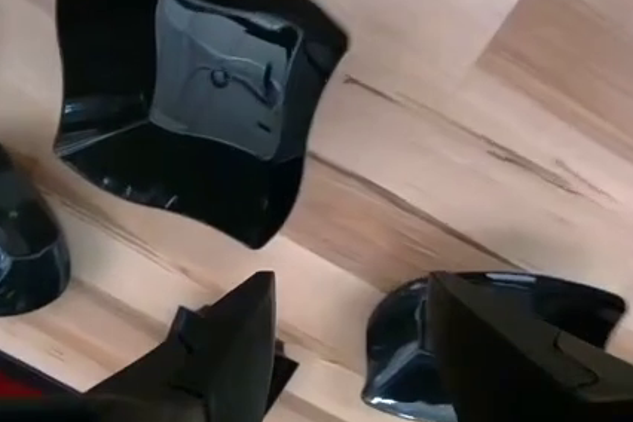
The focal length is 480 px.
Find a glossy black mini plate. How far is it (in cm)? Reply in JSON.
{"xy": [202, 49], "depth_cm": 16.7}
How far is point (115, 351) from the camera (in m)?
0.276
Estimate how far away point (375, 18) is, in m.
0.161
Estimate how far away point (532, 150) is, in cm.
17.1
